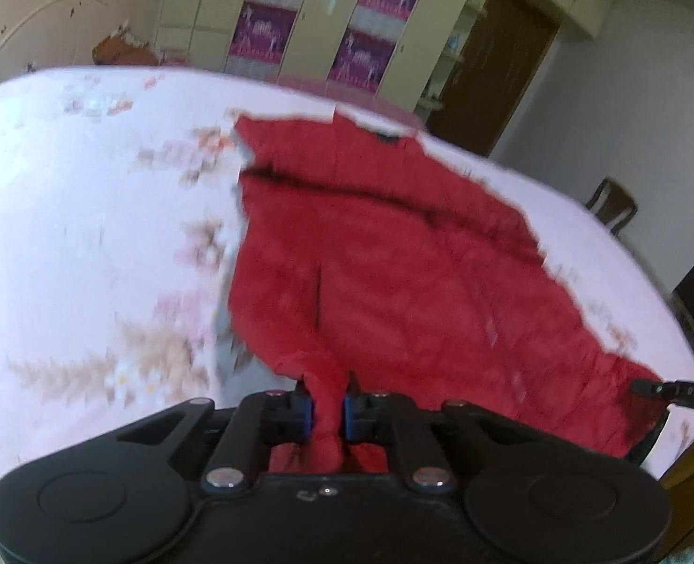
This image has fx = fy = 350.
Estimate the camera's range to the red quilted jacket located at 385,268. ~293 mm
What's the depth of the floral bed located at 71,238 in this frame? ~205 mm
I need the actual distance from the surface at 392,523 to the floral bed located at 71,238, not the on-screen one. ~277 mm
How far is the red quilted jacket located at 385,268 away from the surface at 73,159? ~340 mm
